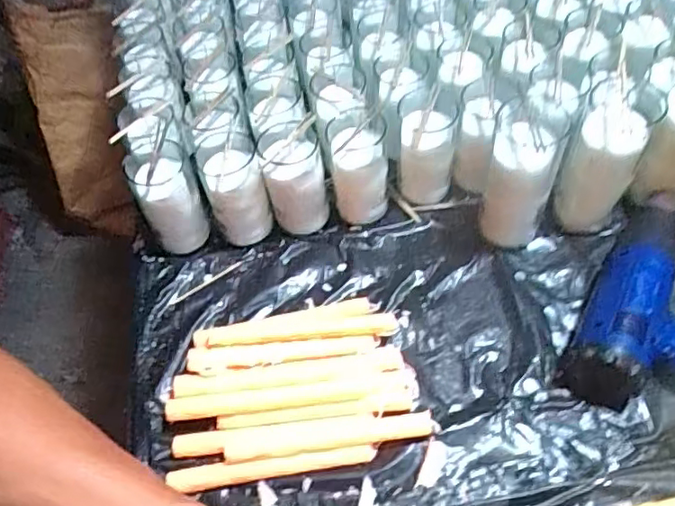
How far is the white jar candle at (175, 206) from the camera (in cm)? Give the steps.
Endpoints: (147, 161), (193, 252)
Real size ≈ 11.7 cm
Size in pixels = √((193 − 147)² + (252 − 161)²) = 102 px
Focal length ≈ 590 px
Distance from the camera = focal length × real size / size in pixels = 590 × 11.7 / 102 = 67.7 cm
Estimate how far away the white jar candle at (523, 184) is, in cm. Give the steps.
Endpoints: (532, 123), (504, 247)
Real size ≈ 14.1 cm
Size in pixels = √((532 − 504)² + (247 − 123)²) = 127 px
Distance from the camera = focal length × real size / size in pixels = 590 × 14.1 / 127 = 65.5 cm
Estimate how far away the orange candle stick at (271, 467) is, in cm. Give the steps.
Endpoints: (168, 484), (376, 448)
Real size ≈ 20.0 cm
Size in pixels = √((376 − 168)² + (484 − 448)²) = 211 px
Distance from the camera = focal length × real size / size in pixels = 590 × 20.0 / 211 = 55.9 cm
